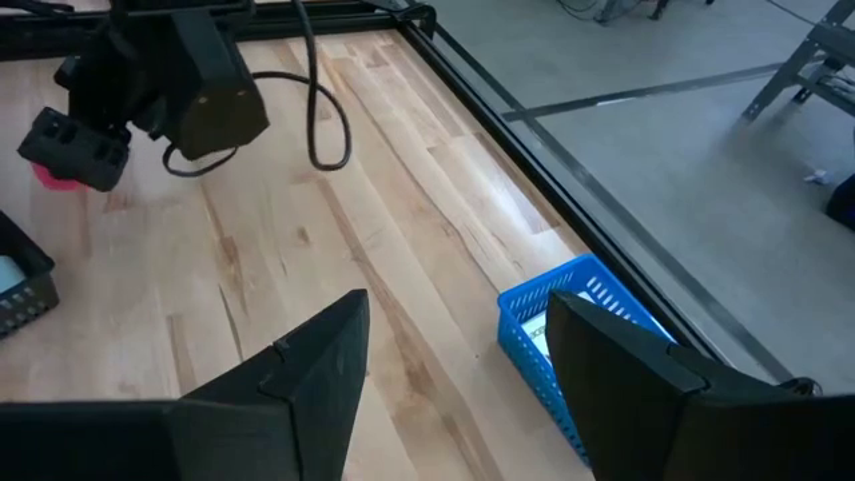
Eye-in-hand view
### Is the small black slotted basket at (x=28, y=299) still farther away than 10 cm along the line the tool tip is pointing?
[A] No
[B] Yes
[B] Yes

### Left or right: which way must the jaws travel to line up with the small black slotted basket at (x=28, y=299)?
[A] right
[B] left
[B] left

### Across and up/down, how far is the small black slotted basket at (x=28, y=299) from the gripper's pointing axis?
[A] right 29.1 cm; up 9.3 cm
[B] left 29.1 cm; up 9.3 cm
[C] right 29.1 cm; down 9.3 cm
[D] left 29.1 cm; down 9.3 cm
[D] left 29.1 cm; down 9.3 cm

